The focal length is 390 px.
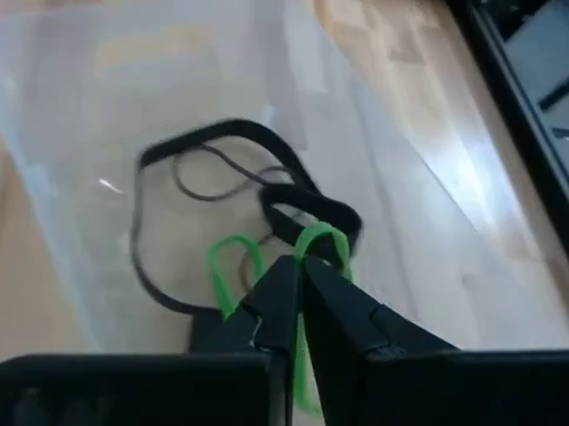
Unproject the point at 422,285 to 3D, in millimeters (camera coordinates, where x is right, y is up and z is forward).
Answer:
(81, -43, 229)

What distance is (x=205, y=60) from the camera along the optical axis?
0.259m

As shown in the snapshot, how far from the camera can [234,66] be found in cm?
26.5

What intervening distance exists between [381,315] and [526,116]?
318mm

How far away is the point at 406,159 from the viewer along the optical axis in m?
0.274

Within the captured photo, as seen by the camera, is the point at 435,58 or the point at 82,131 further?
the point at 435,58

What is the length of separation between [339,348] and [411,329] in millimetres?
14

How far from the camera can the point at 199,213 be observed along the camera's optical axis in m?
0.206

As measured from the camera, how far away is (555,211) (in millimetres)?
288

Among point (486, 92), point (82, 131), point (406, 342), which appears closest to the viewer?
point (406, 342)

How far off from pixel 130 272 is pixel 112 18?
0.588 ft

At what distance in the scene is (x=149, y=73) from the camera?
0.240 m

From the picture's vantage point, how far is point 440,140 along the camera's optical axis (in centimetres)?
29.4

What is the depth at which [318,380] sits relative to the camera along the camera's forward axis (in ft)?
0.297

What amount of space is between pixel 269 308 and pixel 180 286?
4.83 inches

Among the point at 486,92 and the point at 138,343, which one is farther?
the point at 486,92

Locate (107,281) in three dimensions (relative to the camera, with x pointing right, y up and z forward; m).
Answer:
(-0.082, -0.032, 0.176)

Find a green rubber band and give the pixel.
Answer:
(318, 243)
